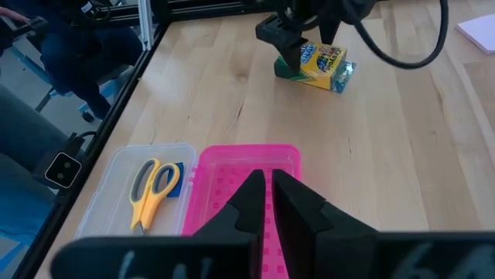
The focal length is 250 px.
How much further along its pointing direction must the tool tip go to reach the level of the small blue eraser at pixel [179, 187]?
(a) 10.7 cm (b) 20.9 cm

(b)

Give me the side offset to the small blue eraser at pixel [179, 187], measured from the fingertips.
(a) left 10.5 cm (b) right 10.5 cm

(a)

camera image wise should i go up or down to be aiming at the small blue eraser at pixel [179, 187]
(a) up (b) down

(b)

